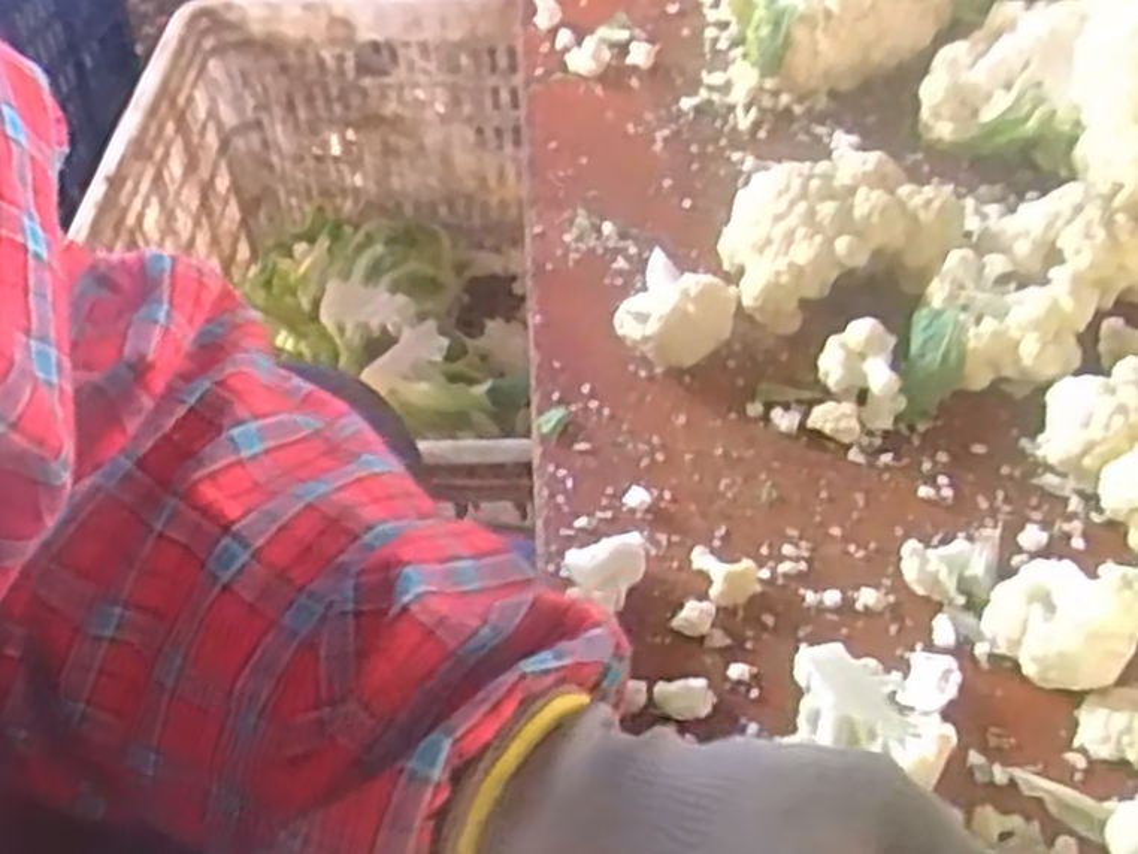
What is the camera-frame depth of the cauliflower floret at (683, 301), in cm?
52.2
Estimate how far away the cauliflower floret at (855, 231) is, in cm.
55.3
